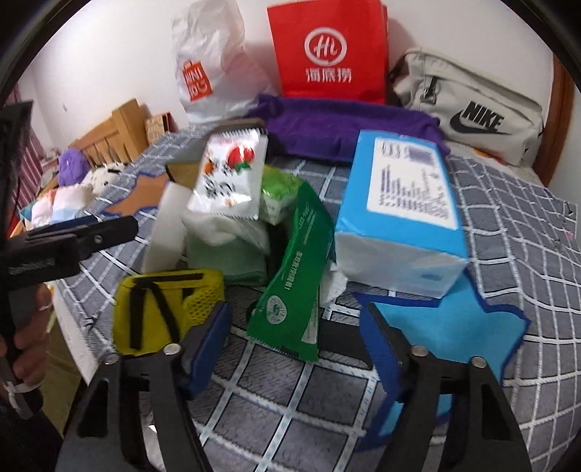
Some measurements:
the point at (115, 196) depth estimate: 30.6 cm
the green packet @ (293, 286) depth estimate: 13.3 cm
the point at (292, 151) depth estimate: 27.6 cm
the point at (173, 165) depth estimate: 21.2 cm
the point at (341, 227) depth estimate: 13.0 cm
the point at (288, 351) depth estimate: 12.0 cm
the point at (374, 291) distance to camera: 15.6 cm
